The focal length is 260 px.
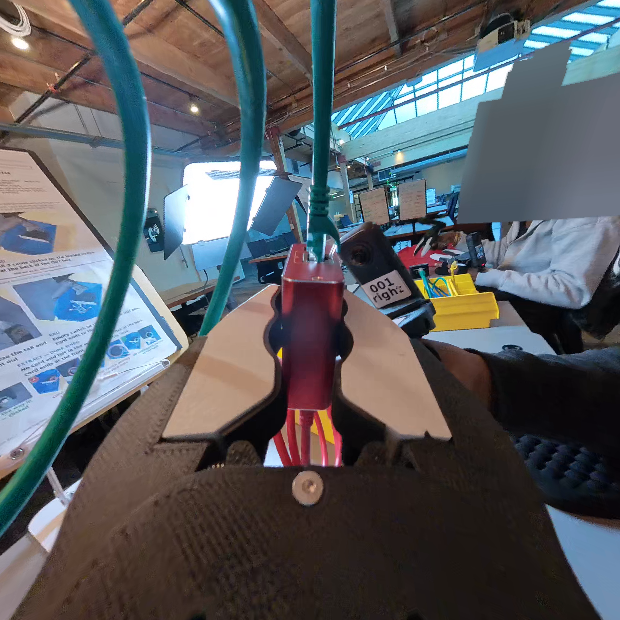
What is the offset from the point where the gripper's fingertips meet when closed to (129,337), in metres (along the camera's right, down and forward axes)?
(-0.304, 0.056, 0.292)

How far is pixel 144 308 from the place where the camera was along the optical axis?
1.562 feet

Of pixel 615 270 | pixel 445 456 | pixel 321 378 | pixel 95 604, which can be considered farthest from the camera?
pixel 615 270

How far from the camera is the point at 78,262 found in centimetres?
42.9

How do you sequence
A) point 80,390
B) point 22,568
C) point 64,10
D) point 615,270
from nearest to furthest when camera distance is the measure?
point 80,390 → point 22,568 → point 615,270 → point 64,10

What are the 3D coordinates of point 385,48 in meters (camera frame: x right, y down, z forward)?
(1.015, -3.509, 3.487)

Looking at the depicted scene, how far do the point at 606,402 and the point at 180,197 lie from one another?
2.201ft

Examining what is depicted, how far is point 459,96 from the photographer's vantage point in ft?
16.27

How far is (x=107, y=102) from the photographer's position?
12.198 ft

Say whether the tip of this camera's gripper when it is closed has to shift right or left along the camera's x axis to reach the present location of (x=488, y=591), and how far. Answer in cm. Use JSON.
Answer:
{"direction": "right", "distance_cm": 2.7}

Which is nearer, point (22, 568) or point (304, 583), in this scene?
point (304, 583)

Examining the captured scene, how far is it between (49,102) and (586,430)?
18.960 feet

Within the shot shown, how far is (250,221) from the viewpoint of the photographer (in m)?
0.77

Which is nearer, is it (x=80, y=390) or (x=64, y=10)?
(x=80, y=390)

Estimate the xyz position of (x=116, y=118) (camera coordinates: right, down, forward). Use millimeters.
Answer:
(-3081, -3060, 4146)

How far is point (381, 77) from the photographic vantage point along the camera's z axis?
413.6 centimetres

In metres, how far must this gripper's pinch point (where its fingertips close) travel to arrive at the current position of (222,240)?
0.71

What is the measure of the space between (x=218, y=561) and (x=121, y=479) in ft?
0.09

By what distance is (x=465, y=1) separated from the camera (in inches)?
136.39

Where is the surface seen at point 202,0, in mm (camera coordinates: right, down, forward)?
(-1122, -3227, 2709)

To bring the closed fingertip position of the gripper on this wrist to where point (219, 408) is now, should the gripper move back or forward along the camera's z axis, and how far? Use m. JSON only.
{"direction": "back", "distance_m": 0.076}

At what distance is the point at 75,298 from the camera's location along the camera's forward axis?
1.328ft

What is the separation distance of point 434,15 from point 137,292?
549.2 cm

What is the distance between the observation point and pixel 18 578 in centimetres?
32.3

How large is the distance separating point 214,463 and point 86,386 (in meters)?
0.05

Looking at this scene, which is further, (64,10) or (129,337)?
(64,10)

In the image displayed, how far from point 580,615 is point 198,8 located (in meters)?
4.46
